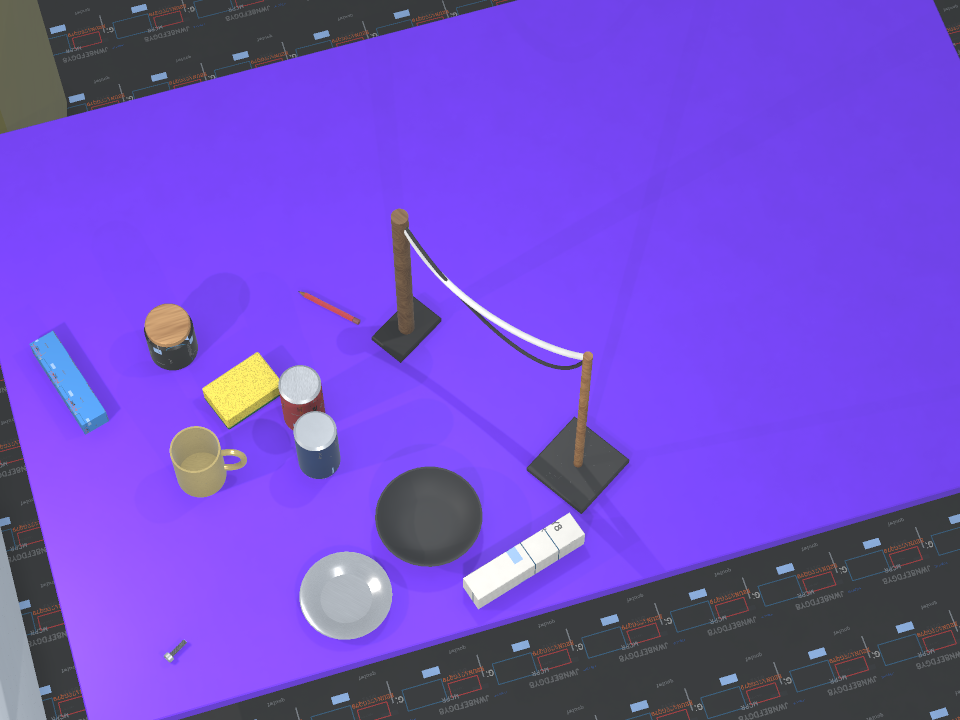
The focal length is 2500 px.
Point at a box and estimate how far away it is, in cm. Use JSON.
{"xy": [69, 382], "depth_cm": 392.3}
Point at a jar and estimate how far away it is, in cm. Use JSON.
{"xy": [170, 337], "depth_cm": 388.9}
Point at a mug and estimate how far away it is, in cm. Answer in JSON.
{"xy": [201, 461], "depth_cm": 390.4}
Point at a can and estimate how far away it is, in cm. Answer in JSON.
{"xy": [300, 393], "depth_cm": 382.4}
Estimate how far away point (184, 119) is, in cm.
416.8
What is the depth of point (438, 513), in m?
3.867
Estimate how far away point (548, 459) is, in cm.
389.4
